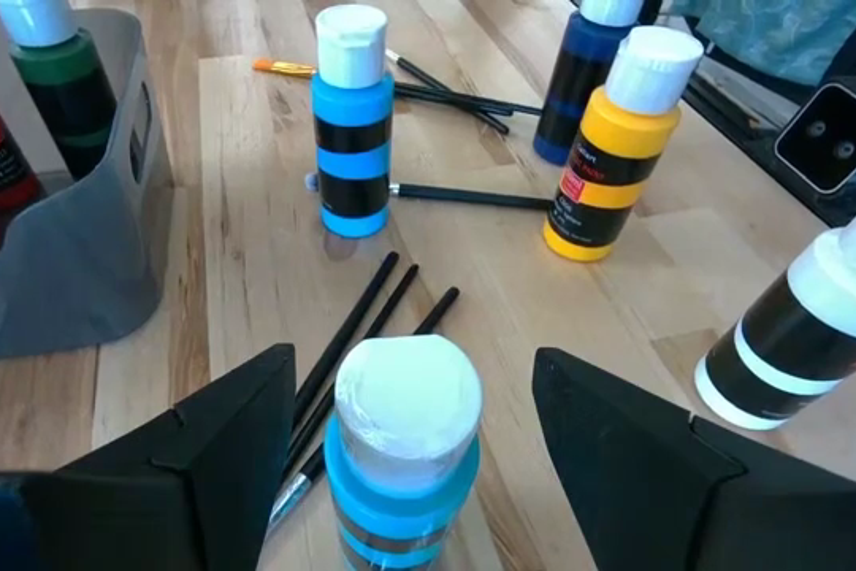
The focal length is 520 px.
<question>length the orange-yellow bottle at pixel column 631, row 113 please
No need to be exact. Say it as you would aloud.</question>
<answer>ninety-nine millimetres</answer>
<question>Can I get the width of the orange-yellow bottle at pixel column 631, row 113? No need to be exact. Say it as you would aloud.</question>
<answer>thirty-two millimetres</answer>
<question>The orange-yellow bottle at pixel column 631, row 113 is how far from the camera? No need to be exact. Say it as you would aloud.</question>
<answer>one hundred eighty-nine millimetres</answer>
